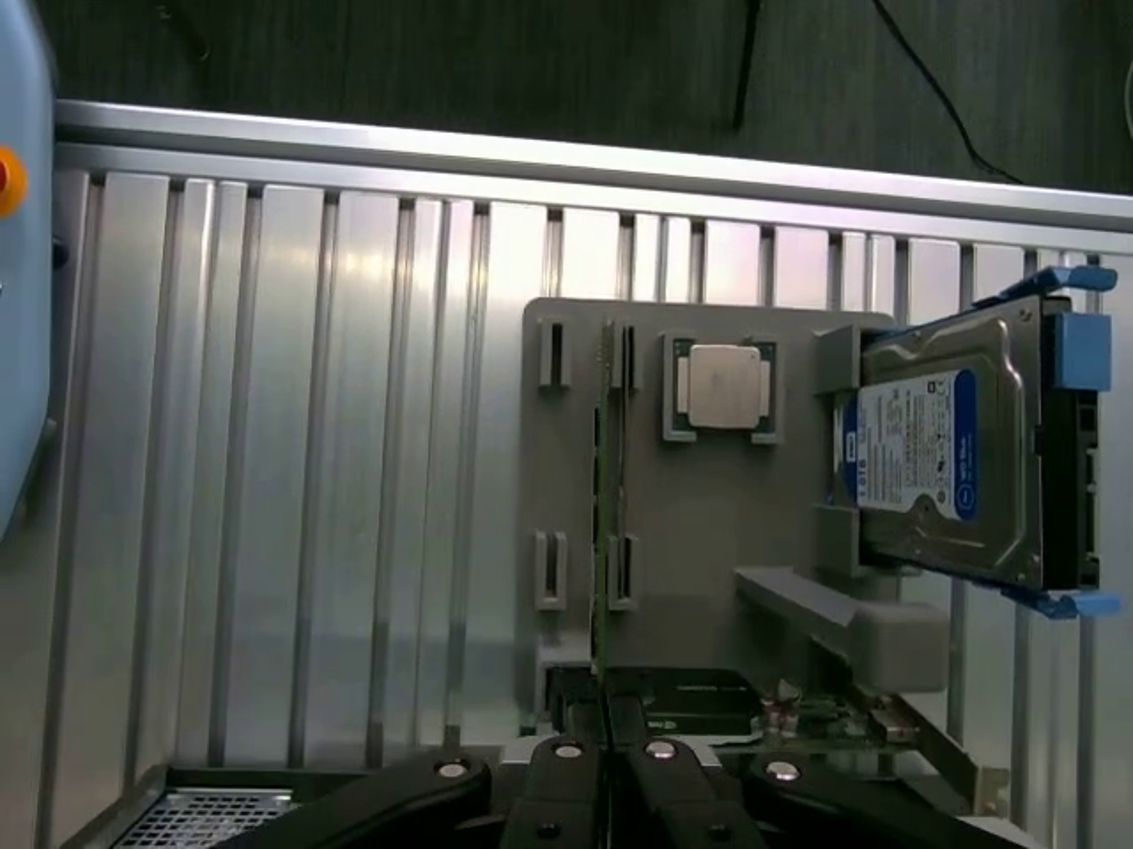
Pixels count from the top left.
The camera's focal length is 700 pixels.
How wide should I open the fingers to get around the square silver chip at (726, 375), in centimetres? 3.9 centimetres.
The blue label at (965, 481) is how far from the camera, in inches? 10.4 inches.
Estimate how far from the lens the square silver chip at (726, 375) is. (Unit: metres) 0.361 metres.
